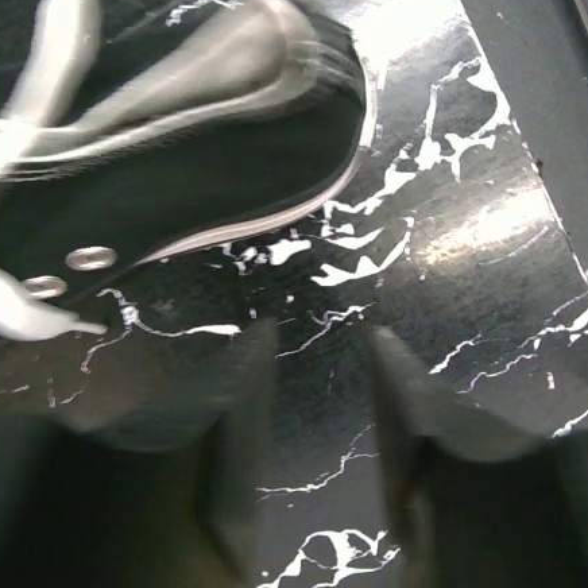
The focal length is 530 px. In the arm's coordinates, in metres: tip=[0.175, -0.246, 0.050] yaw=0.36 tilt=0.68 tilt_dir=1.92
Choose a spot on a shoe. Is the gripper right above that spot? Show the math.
Shoe: at (212, 130)
Going straight down, the gripper lands at: (323, 304)
Offset right in the image ≈ -0.025 m
Offset up in the image ≈ 0.054 m
Image right, in the arm's axes = (cos(yaw), sin(yaw)) = (cos(0.36), sin(0.36)) = (0.936, 0.352)
Image up, in the arm's axes = (-sin(yaw), cos(yaw)) = (-0.352, 0.936)
Move = offset right · image right + offset up · image up = -0.025 · (0.936, 0.352) + 0.054 · (-0.352, 0.936) = (-0.042, 0.042) m
Target = tip + move = (0.175, -0.246) + (-0.042, 0.042) = (0.133, -0.204) m
Length of the move = √((-0.042)² + 0.042²) = 0.059 m
Lined up (within 0.02 m)? 0.059 ≥ 0.02, so no
